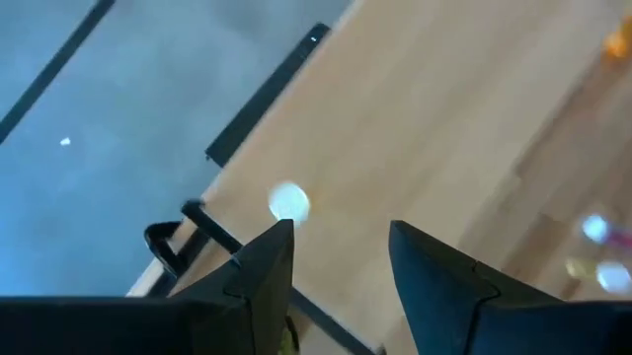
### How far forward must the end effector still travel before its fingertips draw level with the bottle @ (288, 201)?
approximately 10.8 cm

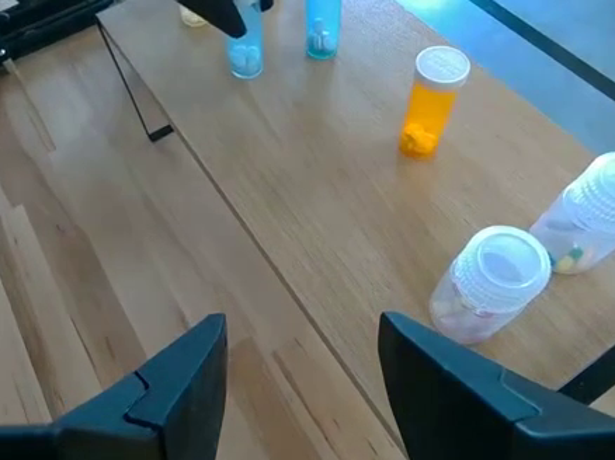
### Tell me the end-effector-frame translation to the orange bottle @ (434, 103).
7.5 cm right; 4.6 cm up; 15.1 cm forward

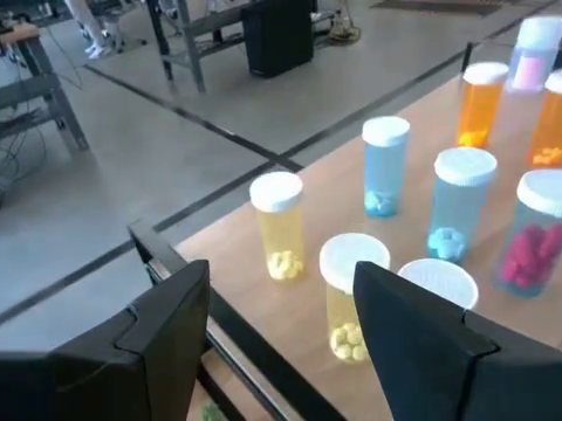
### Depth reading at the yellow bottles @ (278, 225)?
approximately 19.9 cm

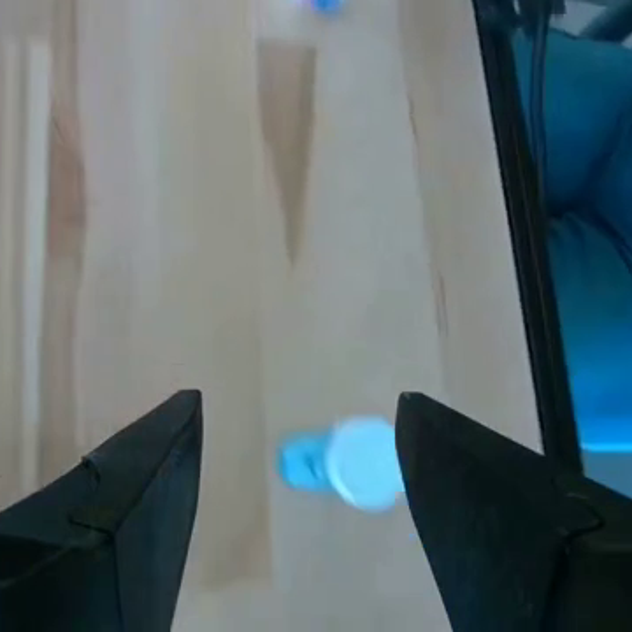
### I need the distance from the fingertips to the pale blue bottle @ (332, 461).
approximately 7.9 cm

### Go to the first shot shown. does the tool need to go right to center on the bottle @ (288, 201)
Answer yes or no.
no

